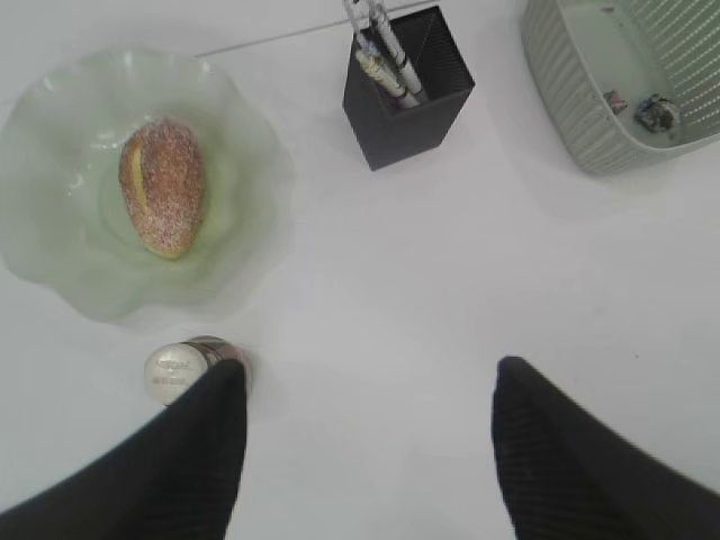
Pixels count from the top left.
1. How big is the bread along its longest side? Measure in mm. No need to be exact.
109 millimetres.
